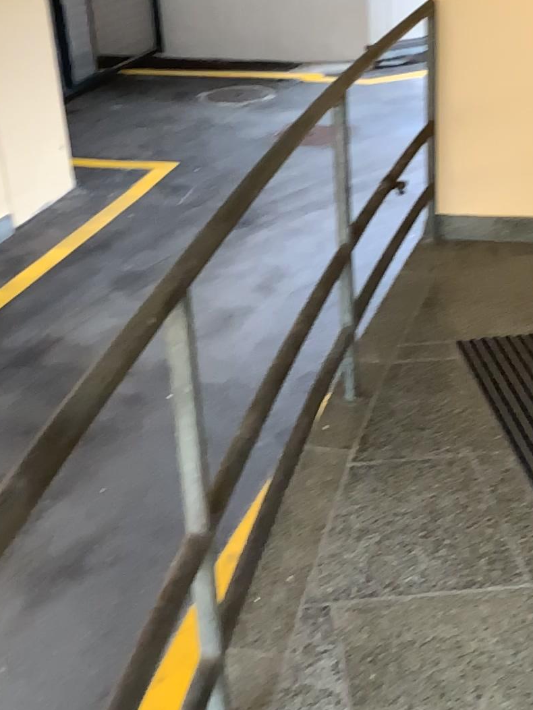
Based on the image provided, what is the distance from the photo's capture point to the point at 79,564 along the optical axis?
3988mm

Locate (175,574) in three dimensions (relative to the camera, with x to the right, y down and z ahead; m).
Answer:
(-0.15, 0.35, 1.76)

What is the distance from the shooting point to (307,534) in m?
2.57

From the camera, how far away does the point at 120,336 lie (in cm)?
136

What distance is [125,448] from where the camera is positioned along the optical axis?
4.78 metres

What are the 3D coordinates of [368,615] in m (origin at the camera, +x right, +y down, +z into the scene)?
(0.21, 0.54, 2.30)

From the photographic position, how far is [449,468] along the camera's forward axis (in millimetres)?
2785

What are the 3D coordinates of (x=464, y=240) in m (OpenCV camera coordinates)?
(0.78, -0.45, 4.21)

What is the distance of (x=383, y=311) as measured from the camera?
12.0 feet

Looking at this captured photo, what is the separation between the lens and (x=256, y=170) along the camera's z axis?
6.61ft

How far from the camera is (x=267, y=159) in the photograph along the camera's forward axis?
207 centimetres

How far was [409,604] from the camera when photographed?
7.61ft
